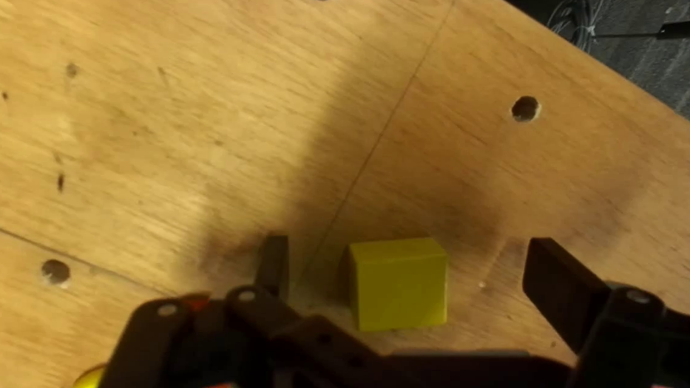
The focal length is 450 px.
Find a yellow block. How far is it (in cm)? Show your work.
Position in the image: (399, 291)
Edges: (392, 240), (399, 329)
Apparent span = √((399 - 392)² + (329 - 240)²) = 89 px
Real span ≈ 3.0 cm
Depth = focal length · real span / apparent span = 450 · 3.0 / 89 = 15.2 cm
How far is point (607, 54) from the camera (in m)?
0.980
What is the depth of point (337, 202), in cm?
14.9
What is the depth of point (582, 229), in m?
0.160
